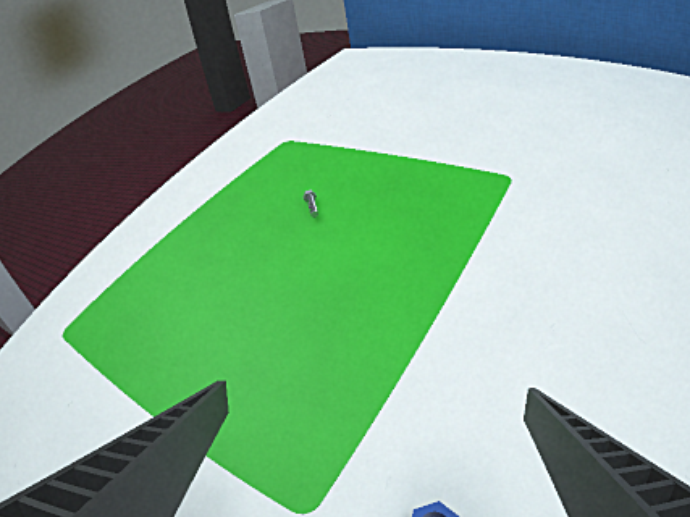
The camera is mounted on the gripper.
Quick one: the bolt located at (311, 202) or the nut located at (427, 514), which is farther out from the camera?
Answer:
bolt
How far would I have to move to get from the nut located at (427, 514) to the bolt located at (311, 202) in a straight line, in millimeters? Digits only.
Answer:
246
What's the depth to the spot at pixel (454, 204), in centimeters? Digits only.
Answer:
32.9
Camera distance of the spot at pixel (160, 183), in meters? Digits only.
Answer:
2.460
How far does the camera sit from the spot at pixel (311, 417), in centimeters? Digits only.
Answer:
21.5
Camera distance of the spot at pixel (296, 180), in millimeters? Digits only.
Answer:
395
